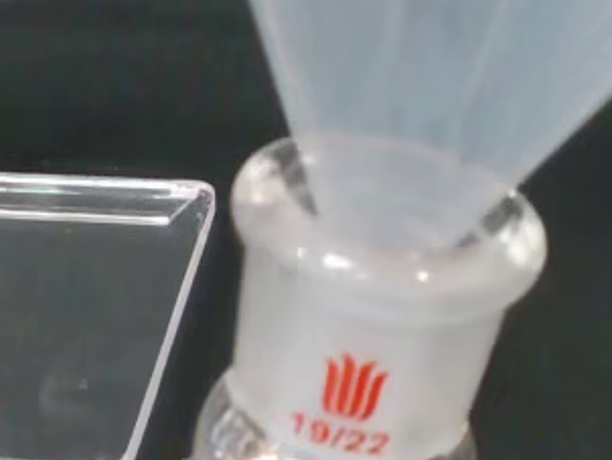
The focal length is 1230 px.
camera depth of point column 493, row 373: 9.0 inches.
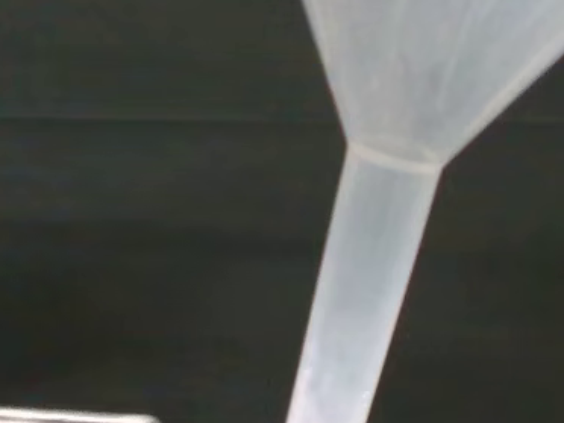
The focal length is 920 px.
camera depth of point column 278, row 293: 13.9 inches.
